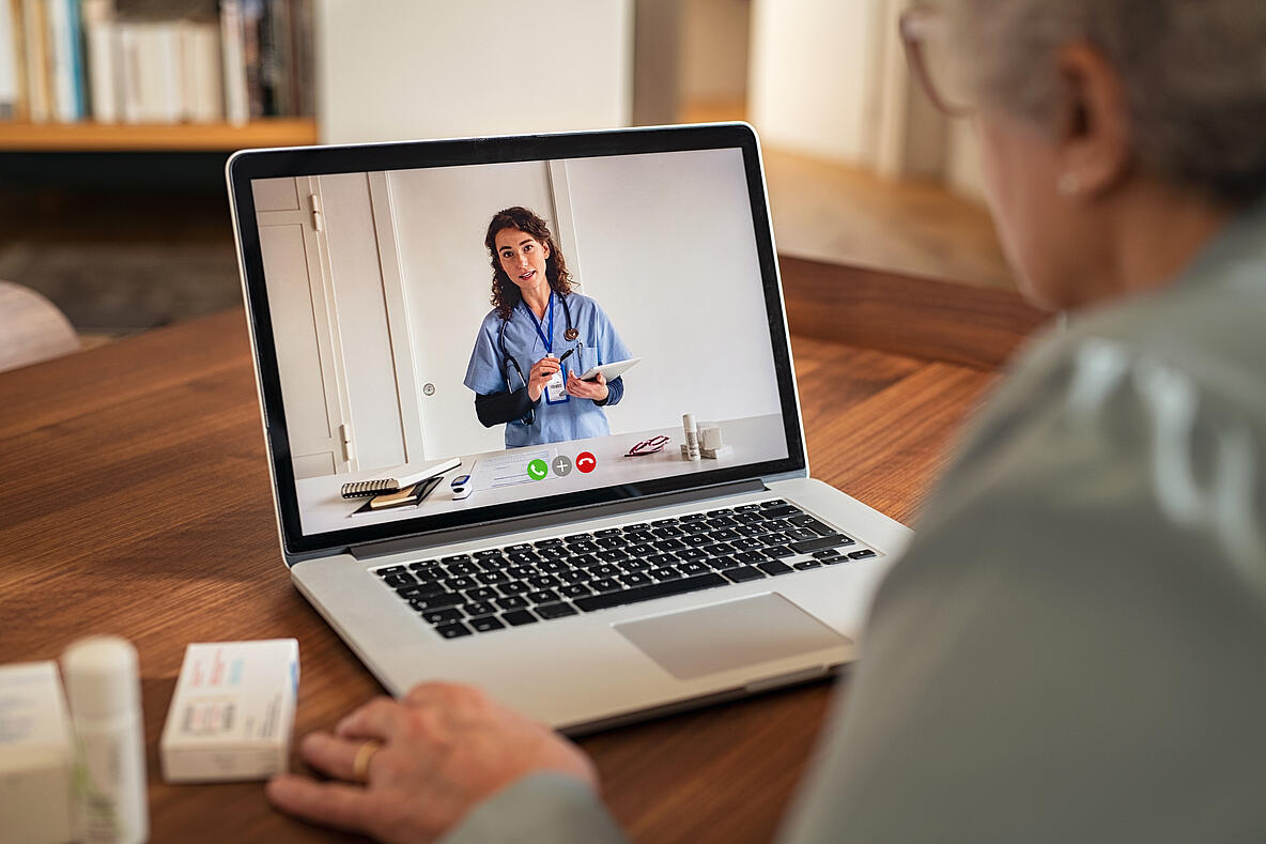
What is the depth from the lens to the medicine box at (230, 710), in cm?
66.6
